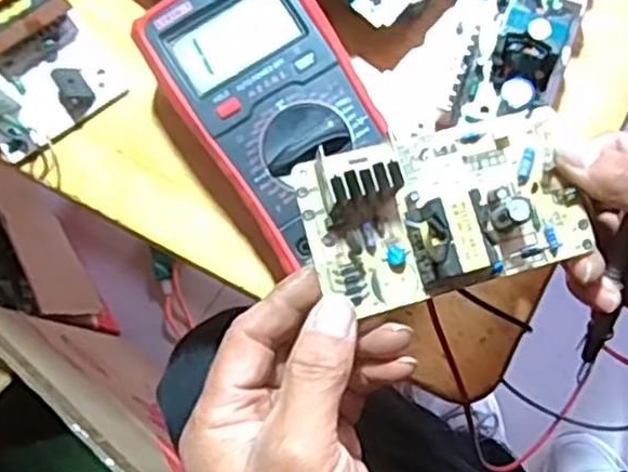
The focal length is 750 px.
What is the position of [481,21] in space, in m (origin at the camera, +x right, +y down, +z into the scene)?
(0.098, -0.125, 0.425)

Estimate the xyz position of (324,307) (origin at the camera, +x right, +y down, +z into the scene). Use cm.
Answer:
(0.6, 2.9, 31.0)

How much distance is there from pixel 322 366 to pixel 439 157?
0.106 metres

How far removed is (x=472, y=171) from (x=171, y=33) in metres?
0.179

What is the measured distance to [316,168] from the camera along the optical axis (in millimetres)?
323

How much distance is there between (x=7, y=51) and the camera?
1.513 ft

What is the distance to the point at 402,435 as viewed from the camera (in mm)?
504

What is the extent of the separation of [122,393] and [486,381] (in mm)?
434

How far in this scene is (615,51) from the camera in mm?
420

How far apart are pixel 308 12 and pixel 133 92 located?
122 mm

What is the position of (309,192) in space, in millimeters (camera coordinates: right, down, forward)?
(-1, -19, 323)

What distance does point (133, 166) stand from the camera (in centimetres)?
44.7

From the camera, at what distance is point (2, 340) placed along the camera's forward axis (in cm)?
61.8

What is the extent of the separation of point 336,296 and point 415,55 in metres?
0.184

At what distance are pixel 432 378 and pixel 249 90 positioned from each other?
178mm

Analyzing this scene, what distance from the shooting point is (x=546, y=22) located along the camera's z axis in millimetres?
375

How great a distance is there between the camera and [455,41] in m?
0.430

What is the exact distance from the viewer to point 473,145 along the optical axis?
328 millimetres
